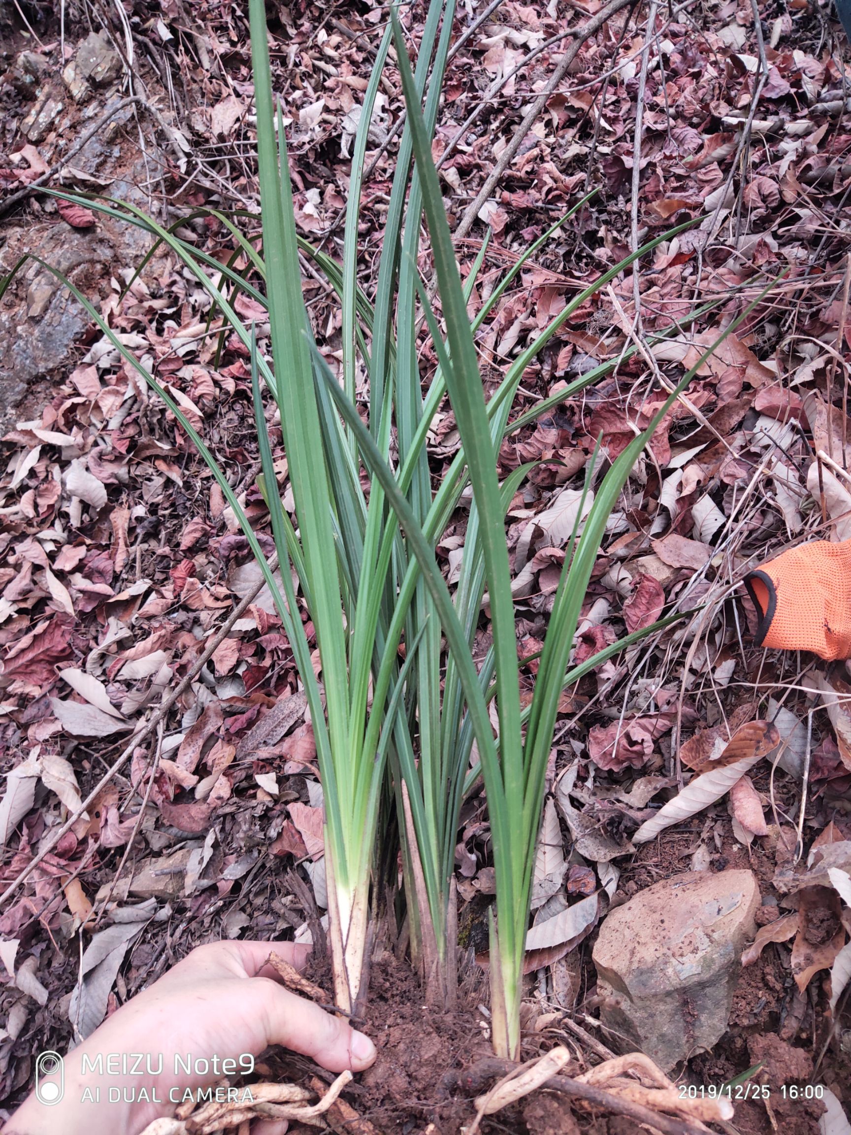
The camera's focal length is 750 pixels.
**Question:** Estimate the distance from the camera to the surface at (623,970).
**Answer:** Approximately 35.4 centimetres.

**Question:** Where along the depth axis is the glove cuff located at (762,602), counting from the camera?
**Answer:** Approximately 40.5 centimetres.

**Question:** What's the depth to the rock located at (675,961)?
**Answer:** Approximately 34.4 centimetres.

